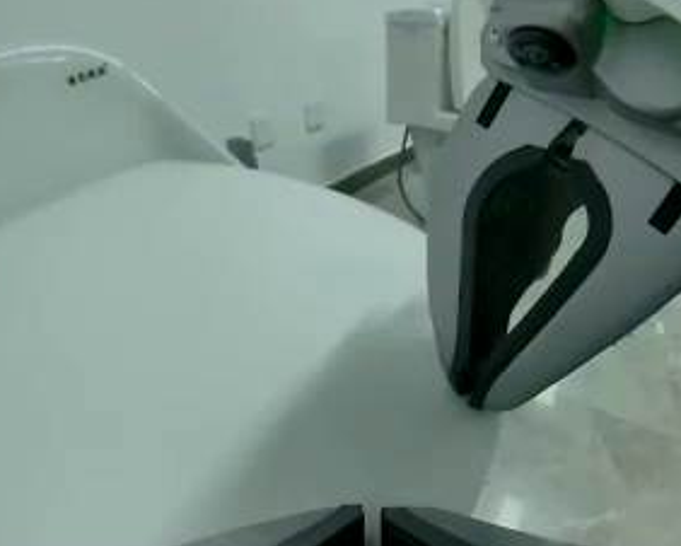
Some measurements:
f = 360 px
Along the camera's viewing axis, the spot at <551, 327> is 96 mm out.
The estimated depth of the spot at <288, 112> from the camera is 1156 mm.
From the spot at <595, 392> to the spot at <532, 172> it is 777 mm.
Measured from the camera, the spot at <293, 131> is 1206 mm away.
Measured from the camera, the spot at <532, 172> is 107 mm away.
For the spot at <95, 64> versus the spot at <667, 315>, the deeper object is the spot at <667, 315>.
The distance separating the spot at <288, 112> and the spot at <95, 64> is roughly 823 mm.
